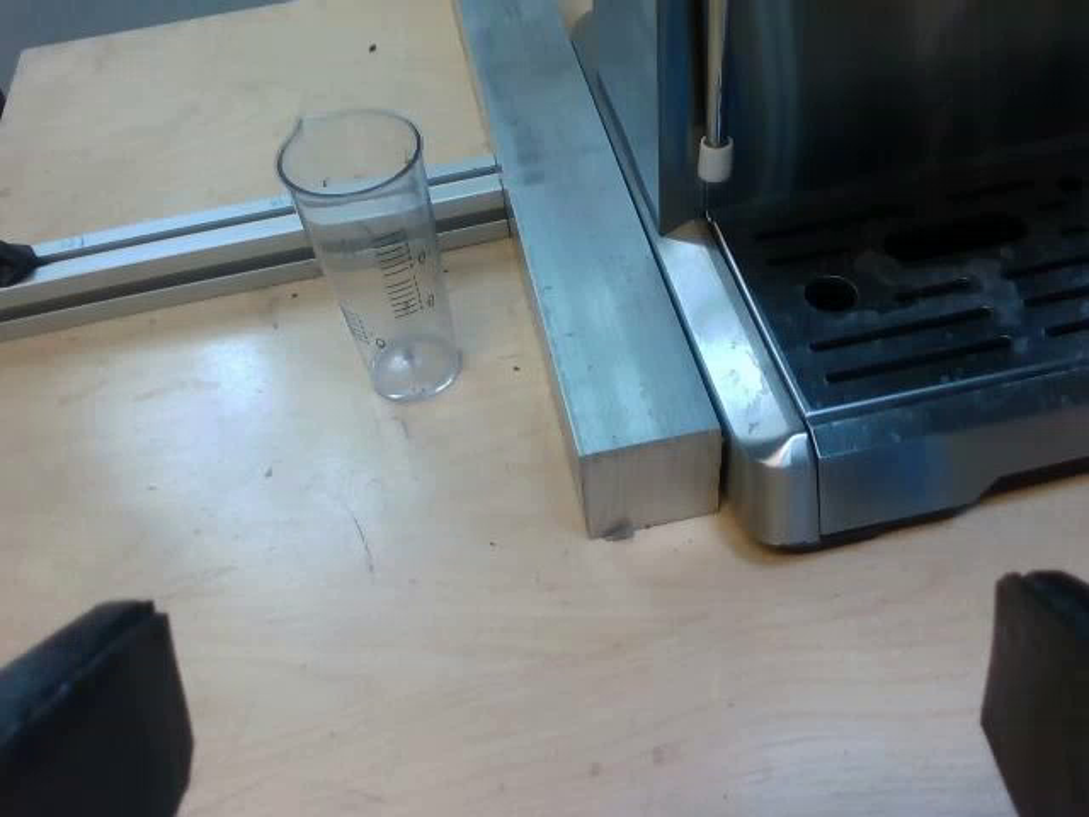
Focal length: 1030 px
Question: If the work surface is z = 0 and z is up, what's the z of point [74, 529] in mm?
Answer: 0

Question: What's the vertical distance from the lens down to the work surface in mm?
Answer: 327

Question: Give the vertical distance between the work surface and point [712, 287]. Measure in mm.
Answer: 54

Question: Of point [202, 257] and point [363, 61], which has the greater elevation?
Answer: point [202, 257]

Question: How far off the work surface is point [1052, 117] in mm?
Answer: 69

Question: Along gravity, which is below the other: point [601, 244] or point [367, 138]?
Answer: point [601, 244]

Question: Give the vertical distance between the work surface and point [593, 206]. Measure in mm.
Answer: 51

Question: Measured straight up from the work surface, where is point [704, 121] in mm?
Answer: 102

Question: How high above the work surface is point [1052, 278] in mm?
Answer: 56

